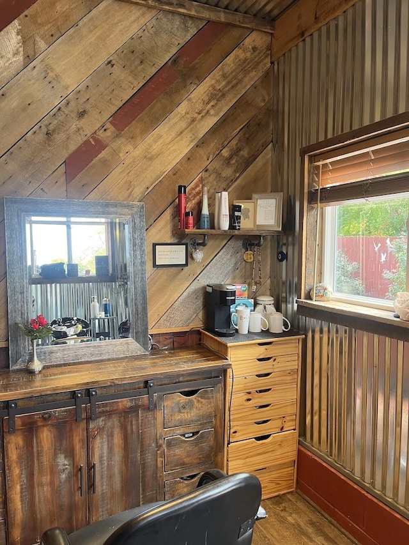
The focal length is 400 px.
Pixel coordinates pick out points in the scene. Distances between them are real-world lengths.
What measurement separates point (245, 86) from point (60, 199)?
1448 mm

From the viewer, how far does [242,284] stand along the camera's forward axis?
275cm

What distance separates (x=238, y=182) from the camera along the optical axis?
2732 mm

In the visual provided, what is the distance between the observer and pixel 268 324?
2586 mm

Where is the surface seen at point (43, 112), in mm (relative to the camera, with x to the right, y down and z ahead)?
(-908, -899, 2250)

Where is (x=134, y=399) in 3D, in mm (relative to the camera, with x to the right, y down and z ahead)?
(-359, 649, 2051)

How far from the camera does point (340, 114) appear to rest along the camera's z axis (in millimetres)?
2166

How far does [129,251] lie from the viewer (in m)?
2.43

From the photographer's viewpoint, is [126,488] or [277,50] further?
[277,50]

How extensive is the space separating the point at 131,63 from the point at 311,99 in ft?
3.62

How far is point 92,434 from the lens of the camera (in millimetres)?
1971

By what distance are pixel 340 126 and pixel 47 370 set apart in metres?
2.06

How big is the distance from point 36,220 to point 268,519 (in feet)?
7.05

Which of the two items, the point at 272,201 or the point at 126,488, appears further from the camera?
the point at 272,201

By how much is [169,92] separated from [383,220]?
1.49 m

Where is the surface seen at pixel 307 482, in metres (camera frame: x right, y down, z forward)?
(0.64, 1.29, 2.47)

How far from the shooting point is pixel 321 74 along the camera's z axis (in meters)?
2.32

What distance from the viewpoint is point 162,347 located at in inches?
102

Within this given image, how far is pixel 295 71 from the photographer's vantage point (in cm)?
254

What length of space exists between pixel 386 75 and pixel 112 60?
1520 millimetres

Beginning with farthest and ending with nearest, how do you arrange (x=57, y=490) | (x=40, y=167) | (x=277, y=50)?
(x=277, y=50) → (x=40, y=167) → (x=57, y=490)

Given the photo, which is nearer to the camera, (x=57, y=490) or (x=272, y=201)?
(x=57, y=490)

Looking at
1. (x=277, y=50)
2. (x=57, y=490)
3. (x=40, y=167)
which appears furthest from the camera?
(x=277, y=50)
